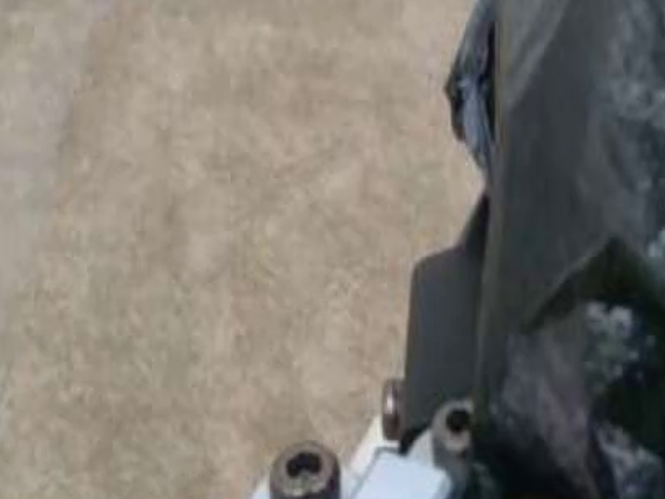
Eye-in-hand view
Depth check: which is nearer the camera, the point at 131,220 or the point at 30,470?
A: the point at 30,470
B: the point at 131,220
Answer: A
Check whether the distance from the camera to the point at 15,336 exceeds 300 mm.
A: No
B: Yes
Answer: B
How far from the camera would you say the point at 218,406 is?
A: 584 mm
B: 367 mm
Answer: A
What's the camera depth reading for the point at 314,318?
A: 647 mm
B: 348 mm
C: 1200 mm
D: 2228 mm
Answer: A
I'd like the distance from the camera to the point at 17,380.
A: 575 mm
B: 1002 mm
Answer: A
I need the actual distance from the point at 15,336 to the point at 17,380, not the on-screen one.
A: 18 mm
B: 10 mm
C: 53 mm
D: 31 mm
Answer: D
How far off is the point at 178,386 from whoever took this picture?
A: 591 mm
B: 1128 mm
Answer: A
